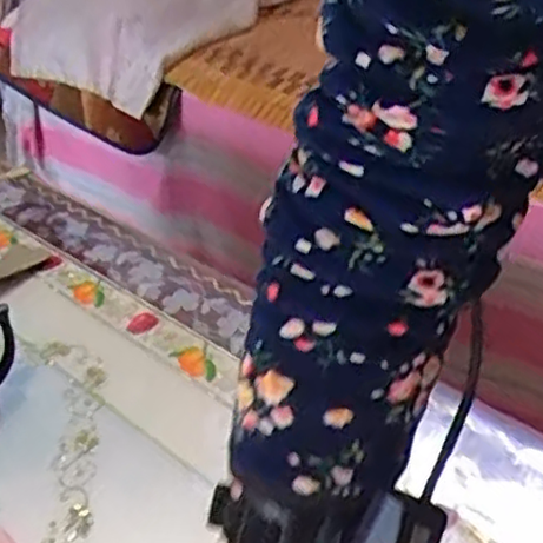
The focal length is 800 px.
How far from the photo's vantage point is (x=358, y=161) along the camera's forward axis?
0.293m

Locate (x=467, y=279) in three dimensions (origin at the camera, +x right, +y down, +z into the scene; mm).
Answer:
(80, 3, 329)

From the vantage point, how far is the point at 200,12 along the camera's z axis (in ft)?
5.209

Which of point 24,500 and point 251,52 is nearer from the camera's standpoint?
point 24,500

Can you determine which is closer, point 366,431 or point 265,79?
point 366,431

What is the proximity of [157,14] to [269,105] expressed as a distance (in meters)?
0.422

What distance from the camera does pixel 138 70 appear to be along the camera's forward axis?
55.54 inches

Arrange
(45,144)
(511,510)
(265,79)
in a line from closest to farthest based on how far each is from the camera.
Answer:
(511,510) → (265,79) → (45,144)

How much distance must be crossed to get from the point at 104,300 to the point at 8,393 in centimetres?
14.3

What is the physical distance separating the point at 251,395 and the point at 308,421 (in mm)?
28

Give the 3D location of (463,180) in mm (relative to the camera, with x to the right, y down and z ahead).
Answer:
(70, -33, 291)

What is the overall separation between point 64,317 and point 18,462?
18.4 cm

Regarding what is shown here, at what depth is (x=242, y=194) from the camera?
4.990 ft

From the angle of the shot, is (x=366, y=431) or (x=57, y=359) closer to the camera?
(x=366, y=431)

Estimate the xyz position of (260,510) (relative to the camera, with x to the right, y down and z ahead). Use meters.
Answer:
(-0.005, 0.103, 0.349)

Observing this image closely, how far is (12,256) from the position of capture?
860 mm

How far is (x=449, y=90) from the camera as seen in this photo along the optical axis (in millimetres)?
262

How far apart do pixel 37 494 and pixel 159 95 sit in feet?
3.036

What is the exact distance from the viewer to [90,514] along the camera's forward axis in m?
0.573

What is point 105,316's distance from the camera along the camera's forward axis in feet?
2.532

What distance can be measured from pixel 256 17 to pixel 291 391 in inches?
54.84

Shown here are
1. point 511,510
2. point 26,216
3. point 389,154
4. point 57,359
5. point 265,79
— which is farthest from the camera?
point 265,79

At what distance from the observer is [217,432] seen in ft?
2.054
